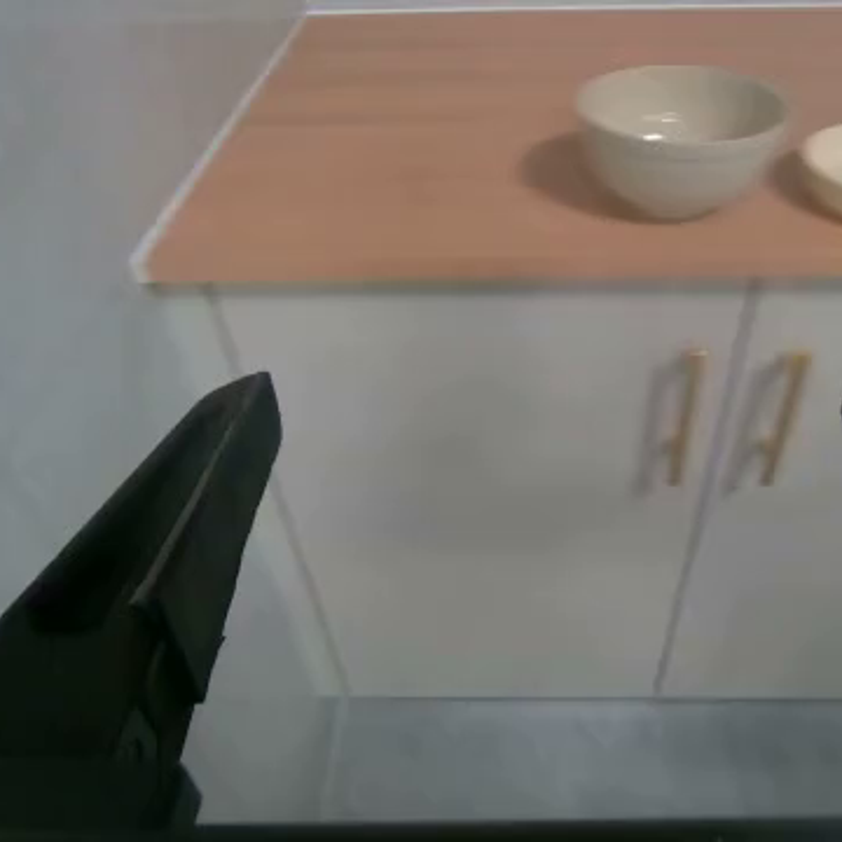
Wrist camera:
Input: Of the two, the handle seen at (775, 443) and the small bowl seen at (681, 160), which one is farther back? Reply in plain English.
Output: The handle is the more distant one.
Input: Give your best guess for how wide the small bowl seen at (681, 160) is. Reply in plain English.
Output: I'd estimate 4.9 in.
